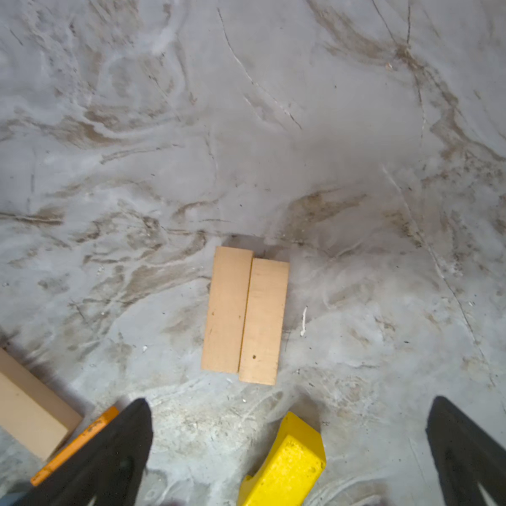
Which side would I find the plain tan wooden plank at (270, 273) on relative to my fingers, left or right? left
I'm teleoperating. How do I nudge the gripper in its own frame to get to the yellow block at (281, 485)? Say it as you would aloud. left by zero centimetres, then down by ten centimetres, then forward by three centimetres
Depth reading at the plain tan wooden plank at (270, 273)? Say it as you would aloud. nineteen centimetres
